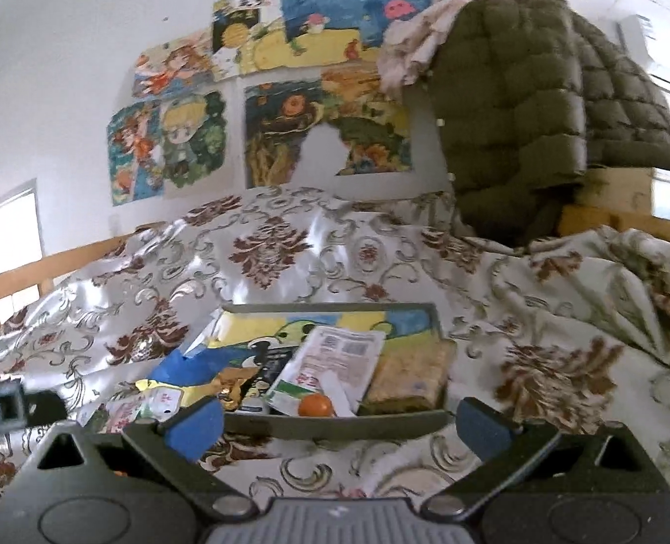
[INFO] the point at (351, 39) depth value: 1055 millimetres.
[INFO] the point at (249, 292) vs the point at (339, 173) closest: The point at (249, 292).
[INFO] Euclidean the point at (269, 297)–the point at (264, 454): 355 millimetres.
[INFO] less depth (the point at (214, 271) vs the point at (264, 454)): The point at (264, 454).
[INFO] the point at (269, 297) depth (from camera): 656 millimetres.
